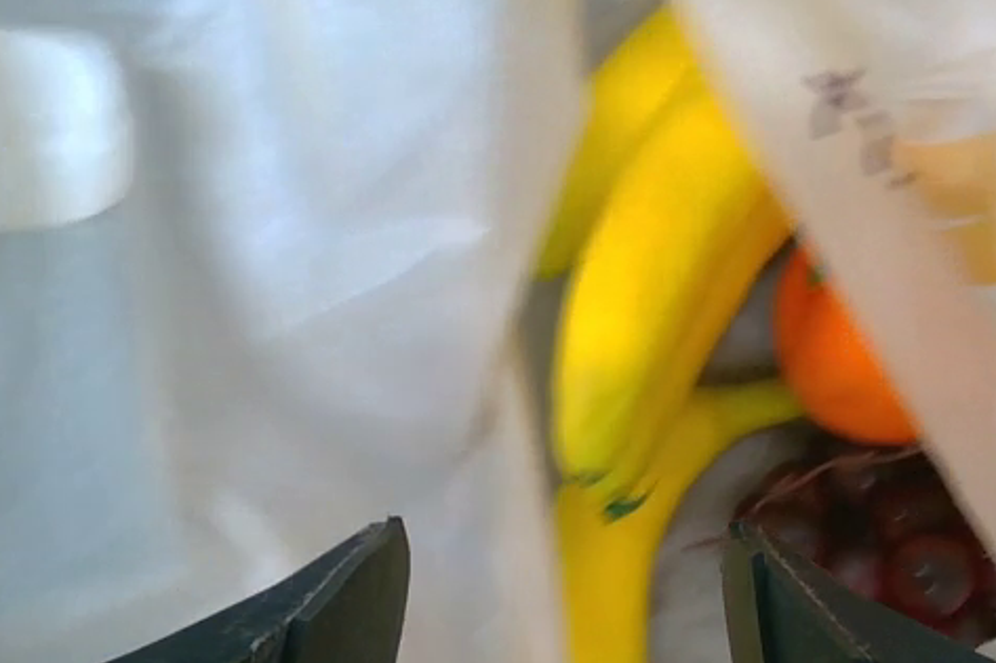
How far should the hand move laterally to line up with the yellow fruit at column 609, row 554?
Right 1.1 centimeters.
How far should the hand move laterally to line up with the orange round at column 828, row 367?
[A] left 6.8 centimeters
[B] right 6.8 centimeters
B
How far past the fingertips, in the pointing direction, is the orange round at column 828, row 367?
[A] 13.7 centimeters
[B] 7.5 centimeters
B
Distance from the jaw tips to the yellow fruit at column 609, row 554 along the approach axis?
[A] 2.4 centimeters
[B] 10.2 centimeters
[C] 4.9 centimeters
C
